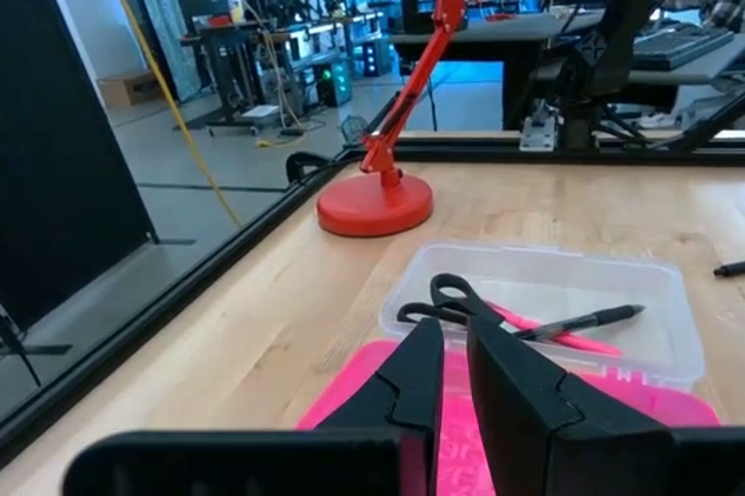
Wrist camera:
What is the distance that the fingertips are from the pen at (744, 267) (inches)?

16.5in

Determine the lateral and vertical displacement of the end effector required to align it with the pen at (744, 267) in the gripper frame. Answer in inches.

Right: 11.7in / down: 3.8in

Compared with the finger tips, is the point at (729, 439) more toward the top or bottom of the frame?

Bottom

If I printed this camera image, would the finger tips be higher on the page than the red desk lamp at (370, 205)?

No

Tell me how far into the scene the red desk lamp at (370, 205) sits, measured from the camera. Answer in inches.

21.5in

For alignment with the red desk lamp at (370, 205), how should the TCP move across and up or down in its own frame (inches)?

Left: 2.3in / down: 3.0in

